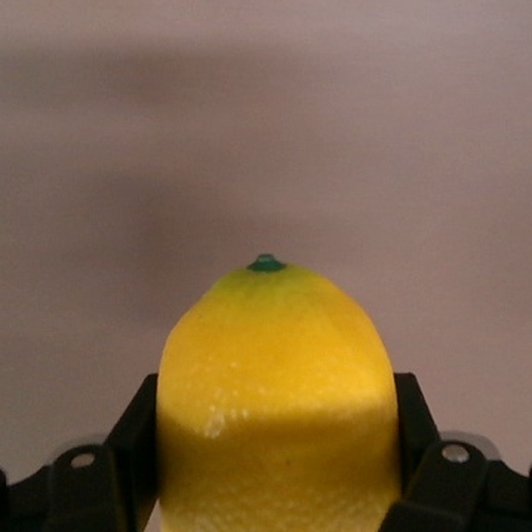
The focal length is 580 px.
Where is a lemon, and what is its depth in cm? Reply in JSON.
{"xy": [277, 405], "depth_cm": 11.3}
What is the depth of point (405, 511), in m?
0.09
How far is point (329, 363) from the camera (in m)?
0.12
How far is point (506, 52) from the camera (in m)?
0.30
